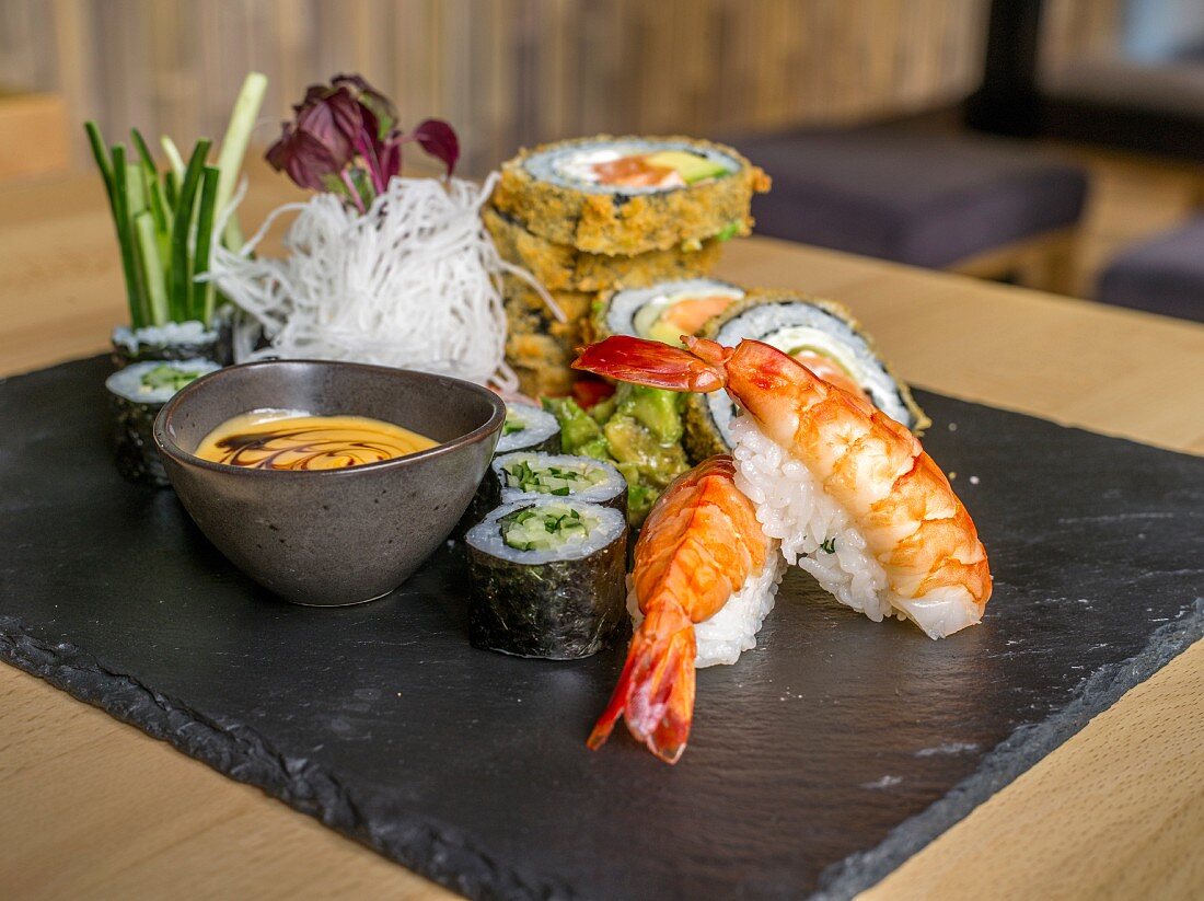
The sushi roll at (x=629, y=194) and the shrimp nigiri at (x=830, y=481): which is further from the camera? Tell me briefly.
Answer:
The farther one is the sushi roll.
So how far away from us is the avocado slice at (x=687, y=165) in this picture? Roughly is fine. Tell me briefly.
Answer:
Approximately 52 centimeters.
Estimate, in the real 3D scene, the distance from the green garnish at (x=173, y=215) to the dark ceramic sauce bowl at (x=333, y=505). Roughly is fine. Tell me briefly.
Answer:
That's roughly 13 centimeters.
